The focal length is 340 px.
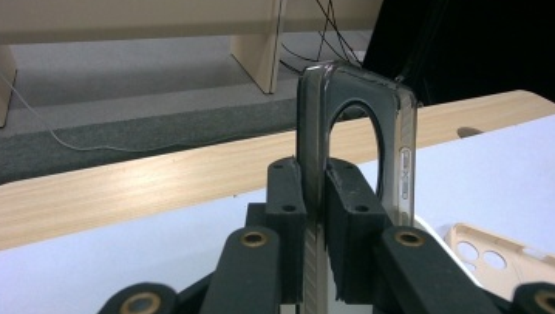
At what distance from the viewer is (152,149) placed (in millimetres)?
1381

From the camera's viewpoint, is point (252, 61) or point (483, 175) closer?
point (483, 175)

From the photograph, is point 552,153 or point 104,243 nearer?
point 104,243

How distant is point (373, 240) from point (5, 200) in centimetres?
32.9

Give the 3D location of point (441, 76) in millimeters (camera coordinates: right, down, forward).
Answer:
(686, -336, 1394)

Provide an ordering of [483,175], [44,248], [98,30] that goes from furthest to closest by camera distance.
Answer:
1. [98,30]
2. [483,175]
3. [44,248]

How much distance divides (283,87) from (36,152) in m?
1.198

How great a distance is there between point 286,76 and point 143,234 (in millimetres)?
1853

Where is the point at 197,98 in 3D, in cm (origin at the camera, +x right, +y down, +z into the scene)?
(-40.8, -29.9, 171.9)

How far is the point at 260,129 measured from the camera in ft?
5.163

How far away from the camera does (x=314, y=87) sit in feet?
0.346

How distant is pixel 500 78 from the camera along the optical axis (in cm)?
117.8

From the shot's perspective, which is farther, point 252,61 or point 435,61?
point 252,61

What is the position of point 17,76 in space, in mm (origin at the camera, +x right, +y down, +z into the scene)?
(-1295, -401, 1687)

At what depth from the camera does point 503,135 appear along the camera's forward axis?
42.4 cm

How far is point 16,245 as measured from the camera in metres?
0.255

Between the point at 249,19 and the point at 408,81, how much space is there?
0.760m

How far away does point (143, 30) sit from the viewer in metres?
1.384

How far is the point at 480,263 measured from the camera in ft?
0.849

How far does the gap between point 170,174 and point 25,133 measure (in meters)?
1.385

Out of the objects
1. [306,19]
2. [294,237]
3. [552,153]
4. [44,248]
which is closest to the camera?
[294,237]

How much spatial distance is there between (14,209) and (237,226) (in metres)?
0.189

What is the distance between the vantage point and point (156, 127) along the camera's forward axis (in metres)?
1.493
